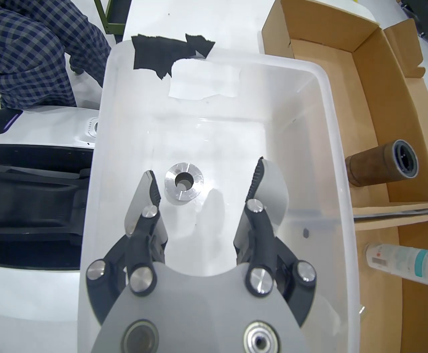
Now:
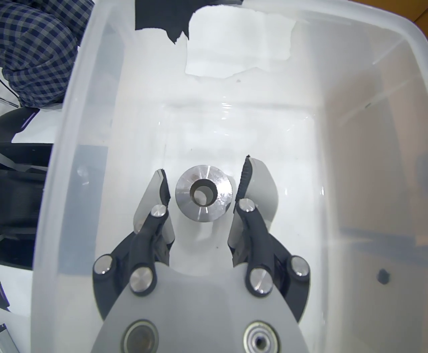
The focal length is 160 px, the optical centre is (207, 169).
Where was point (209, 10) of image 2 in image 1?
[185, 61]
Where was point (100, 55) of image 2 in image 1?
[114, 90]
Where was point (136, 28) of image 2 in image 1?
[134, 68]
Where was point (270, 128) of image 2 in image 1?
[232, 135]
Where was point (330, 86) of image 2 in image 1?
[273, 106]
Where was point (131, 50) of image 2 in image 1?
[130, 80]
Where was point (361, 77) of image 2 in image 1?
[291, 102]
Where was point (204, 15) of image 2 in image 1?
[181, 63]
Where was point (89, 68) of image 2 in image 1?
[109, 100]
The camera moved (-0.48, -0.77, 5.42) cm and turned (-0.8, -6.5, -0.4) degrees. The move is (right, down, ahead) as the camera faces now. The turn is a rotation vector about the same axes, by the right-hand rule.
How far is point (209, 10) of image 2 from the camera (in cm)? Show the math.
Match in image 1: (185, 61)
Lens distortion: too large to triangulate
Estimated depth ≈ 8.8 cm
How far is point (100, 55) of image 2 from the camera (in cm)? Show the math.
Match in image 1: (114, 90)
Lens distortion: too large to triangulate
Estimated depth ≈ 7.6 cm
